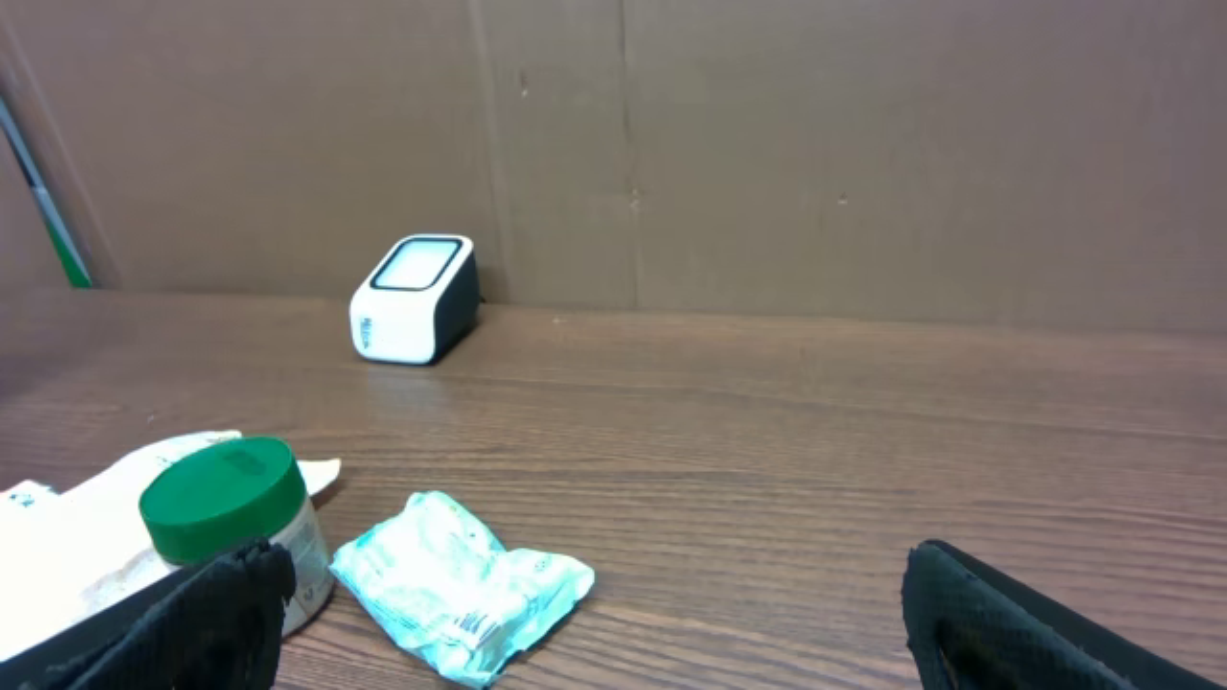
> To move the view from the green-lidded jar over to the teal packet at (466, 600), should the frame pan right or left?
right
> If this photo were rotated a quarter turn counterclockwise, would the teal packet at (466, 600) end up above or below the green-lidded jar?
above
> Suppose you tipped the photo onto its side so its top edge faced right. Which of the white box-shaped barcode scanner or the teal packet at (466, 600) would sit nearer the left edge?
the teal packet
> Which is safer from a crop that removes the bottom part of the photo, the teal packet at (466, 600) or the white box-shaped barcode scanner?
the white box-shaped barcode scanner
